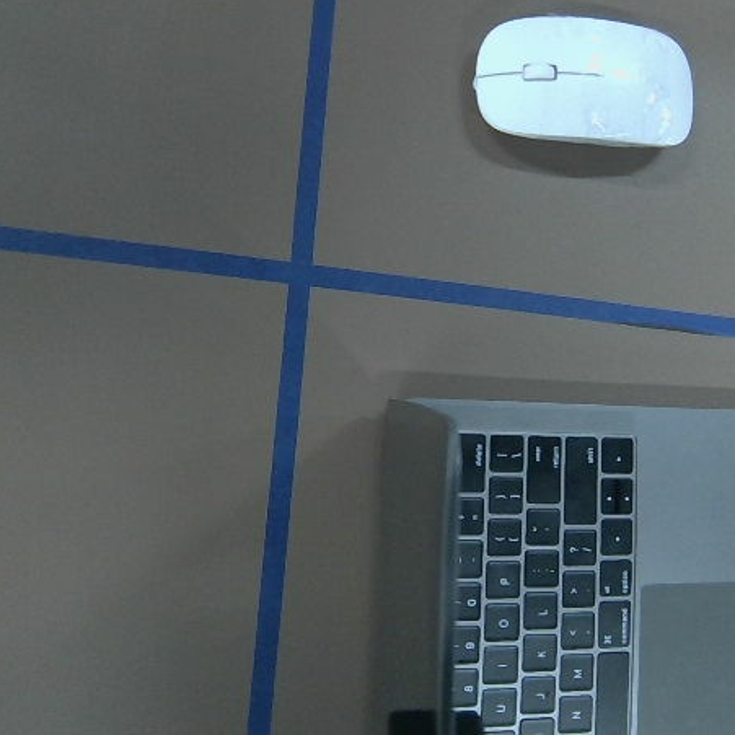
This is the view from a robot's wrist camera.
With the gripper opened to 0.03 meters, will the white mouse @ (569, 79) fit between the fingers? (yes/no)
no

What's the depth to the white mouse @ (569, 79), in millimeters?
The depth is 349 millimeters.

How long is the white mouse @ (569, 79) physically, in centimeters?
Best guess, 10.6 centimeters.

